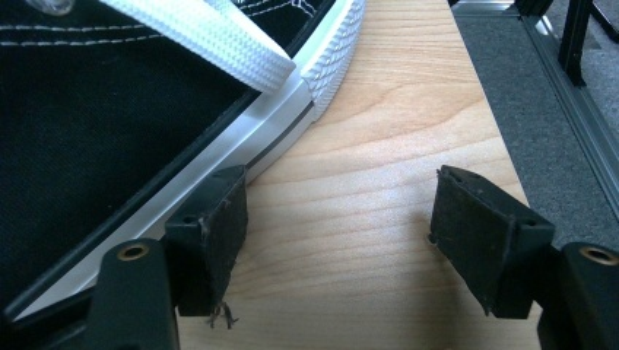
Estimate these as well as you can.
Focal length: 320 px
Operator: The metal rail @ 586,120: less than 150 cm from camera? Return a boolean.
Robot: True
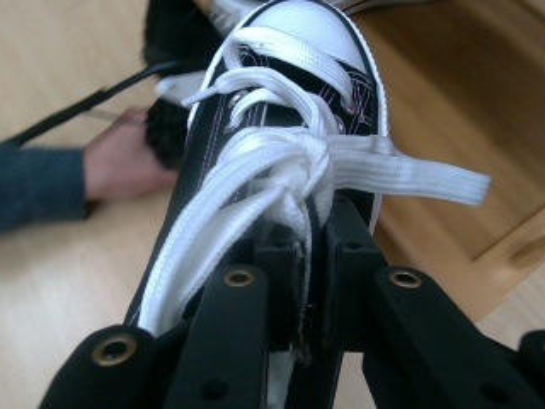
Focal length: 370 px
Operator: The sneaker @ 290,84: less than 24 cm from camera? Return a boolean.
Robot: True
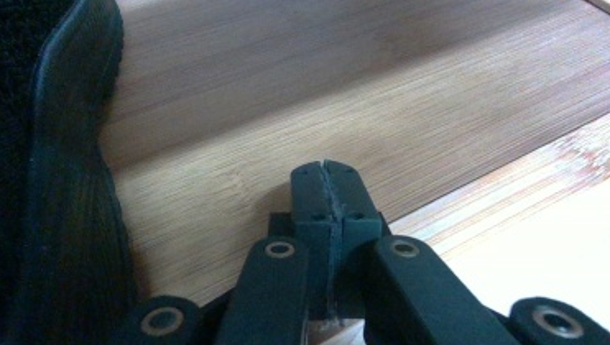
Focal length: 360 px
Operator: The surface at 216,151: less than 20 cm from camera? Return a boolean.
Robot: True
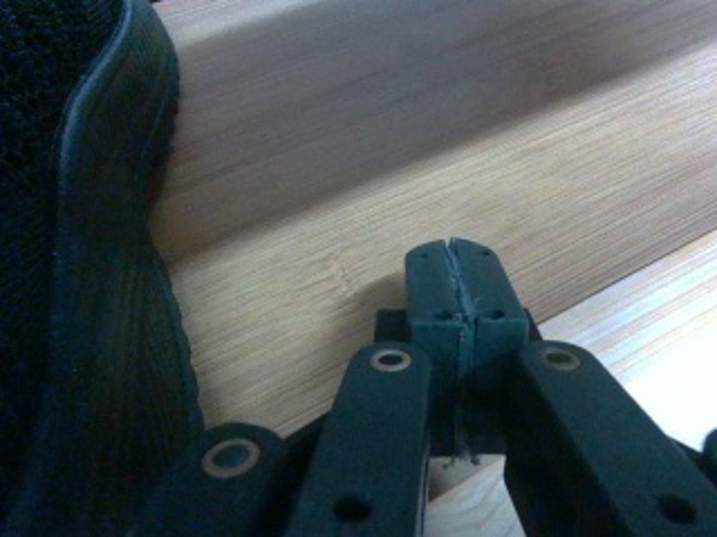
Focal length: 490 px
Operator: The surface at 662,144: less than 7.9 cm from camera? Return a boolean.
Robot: False
